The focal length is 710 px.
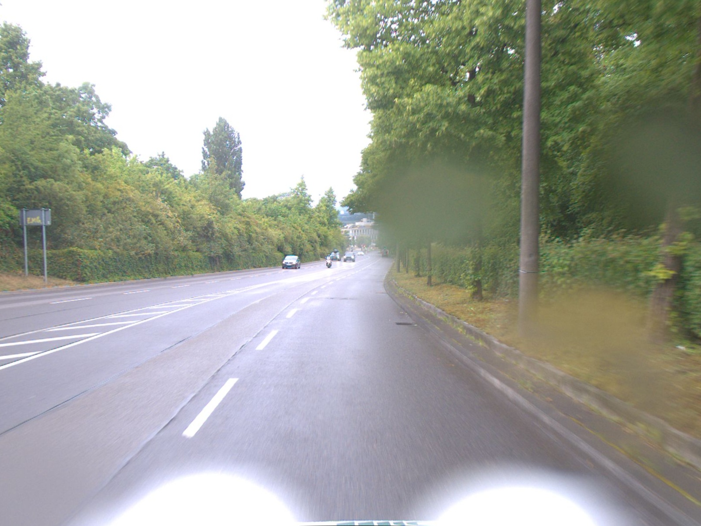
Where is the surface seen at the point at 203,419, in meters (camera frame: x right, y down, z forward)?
(-1.40, 1.42, 6.75)

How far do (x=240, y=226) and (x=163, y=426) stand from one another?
203 feet

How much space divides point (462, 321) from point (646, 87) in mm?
6537

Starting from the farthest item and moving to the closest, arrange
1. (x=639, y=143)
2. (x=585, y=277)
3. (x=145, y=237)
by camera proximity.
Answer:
(x=145, y=237) → (x=639, y=143) → (x=585, y=277)

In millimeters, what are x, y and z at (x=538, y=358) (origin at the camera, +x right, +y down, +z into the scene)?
(2338, 1128, 8787)

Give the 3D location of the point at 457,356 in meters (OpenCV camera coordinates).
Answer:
(1.69, 1.40, 11.14)

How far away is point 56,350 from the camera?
11372mm

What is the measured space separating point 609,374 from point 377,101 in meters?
10.2

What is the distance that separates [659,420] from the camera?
5.42 m

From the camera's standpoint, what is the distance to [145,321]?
1640 cm

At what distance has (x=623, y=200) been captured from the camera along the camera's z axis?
17.7m

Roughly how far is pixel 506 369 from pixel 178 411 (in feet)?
13.6

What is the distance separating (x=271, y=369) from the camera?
9.84 m

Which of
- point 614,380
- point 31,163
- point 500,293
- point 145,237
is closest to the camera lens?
point 614,380

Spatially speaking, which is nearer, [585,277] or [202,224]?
[585,277]

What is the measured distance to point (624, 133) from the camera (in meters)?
16.6

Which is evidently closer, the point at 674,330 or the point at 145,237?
the point at 674,330

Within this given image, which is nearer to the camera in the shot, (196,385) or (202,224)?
(196,385)

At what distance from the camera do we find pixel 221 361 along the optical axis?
10601 mm

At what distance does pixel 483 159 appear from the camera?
18313 millimetres

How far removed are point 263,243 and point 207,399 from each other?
239 feet

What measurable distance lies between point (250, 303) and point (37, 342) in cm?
1121

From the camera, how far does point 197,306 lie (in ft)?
70.8
